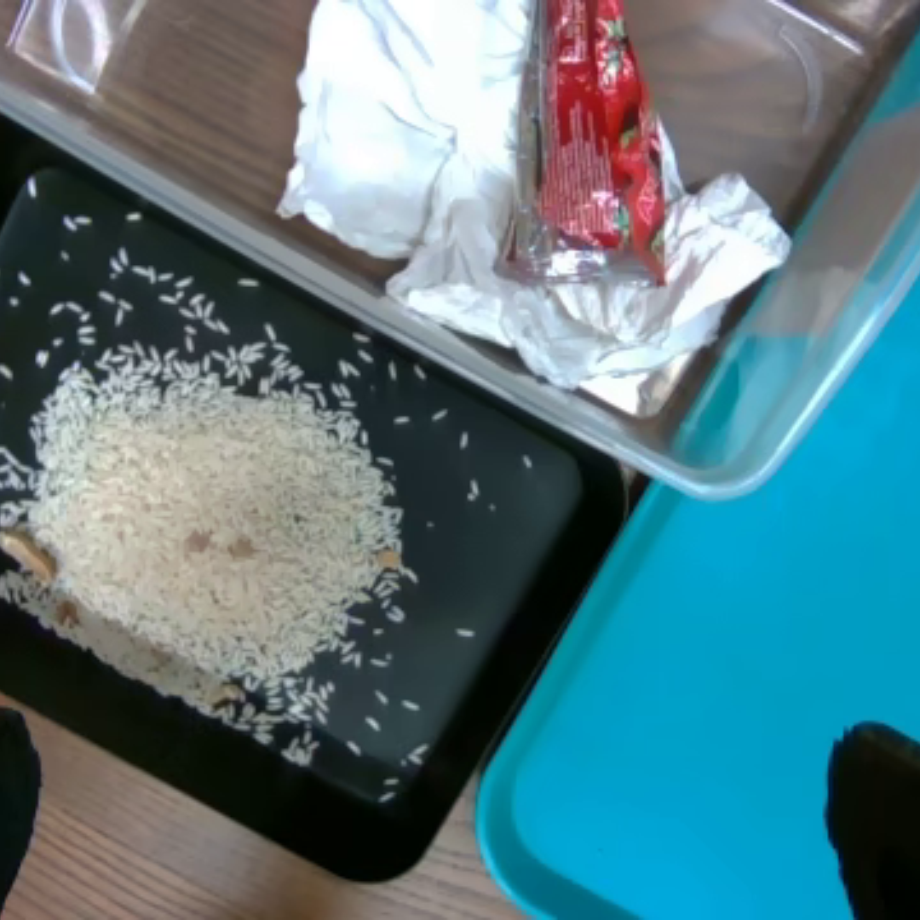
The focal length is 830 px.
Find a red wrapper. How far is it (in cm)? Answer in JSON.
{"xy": [591, 213], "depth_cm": 25.7}
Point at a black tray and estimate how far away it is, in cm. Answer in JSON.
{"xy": [328, 821], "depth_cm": 33.2}
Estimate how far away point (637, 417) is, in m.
0.306
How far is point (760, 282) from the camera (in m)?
0.297
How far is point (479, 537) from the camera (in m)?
0.325
